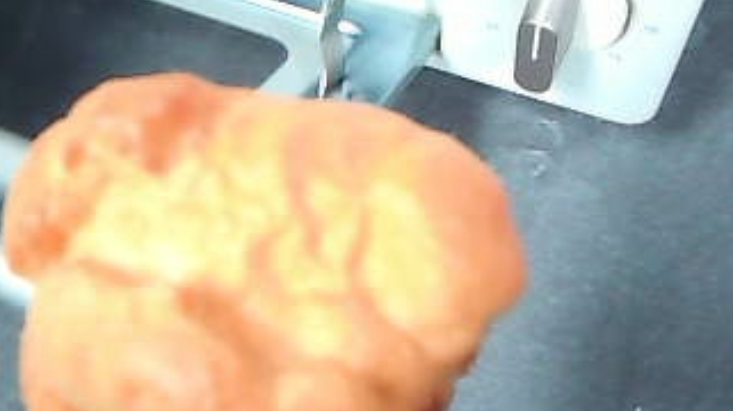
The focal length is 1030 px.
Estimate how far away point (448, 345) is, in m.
0.090
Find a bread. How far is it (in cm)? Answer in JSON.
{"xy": [261, 297], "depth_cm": 9.0}
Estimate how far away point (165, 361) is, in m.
0.085
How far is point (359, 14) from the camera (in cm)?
32.3
